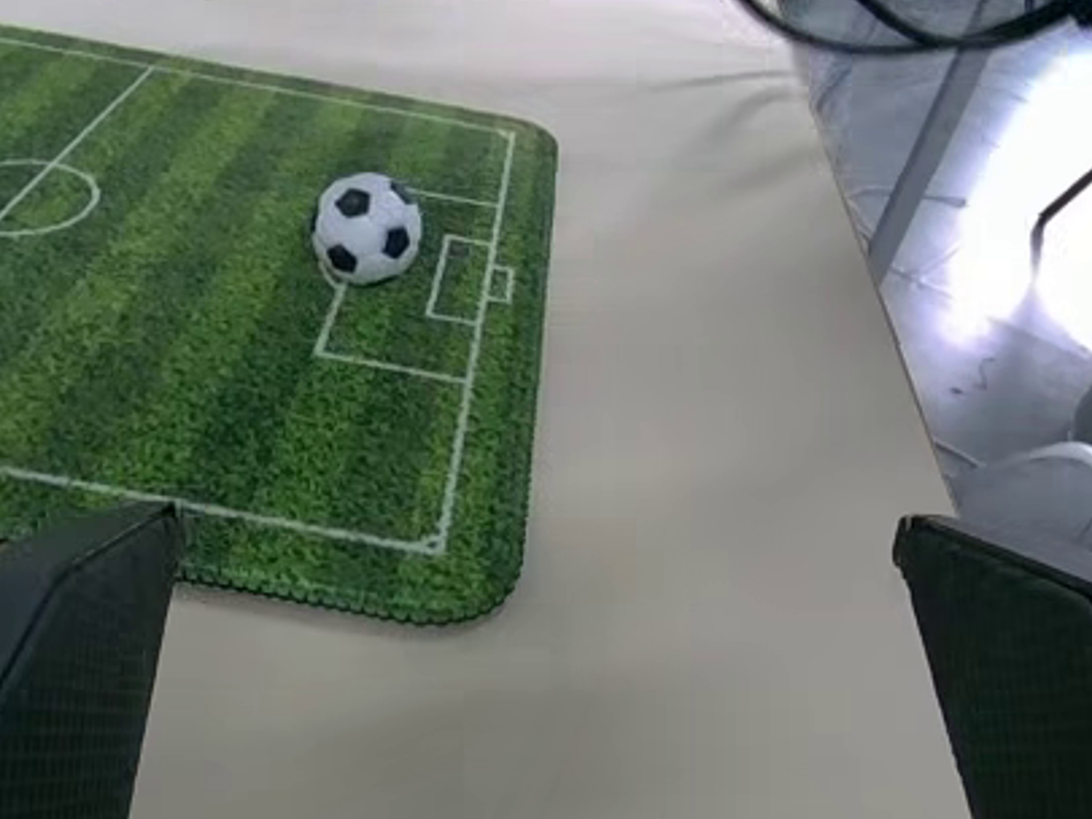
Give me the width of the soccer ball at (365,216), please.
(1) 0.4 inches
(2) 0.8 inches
2

